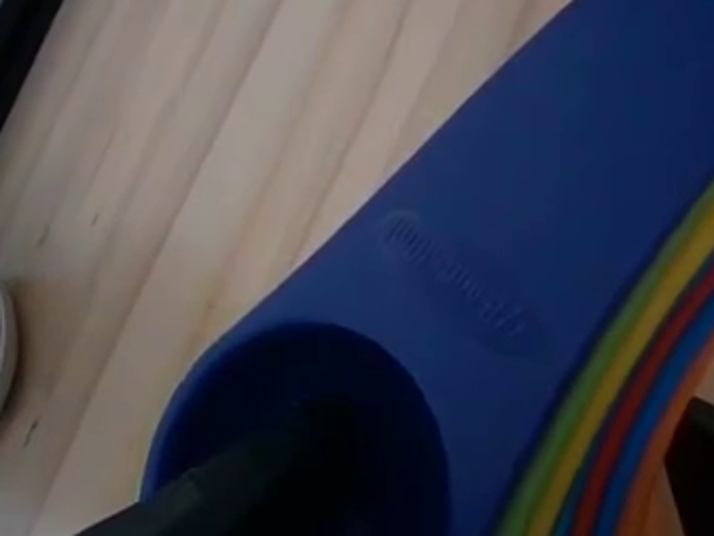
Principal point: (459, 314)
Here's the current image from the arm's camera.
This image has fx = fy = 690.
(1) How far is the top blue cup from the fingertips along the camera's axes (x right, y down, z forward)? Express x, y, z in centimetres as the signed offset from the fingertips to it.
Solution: (-2.7, -0.2, -1.4)
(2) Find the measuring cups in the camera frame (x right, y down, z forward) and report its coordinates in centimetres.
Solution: (1.9, -0.8, 7.9)
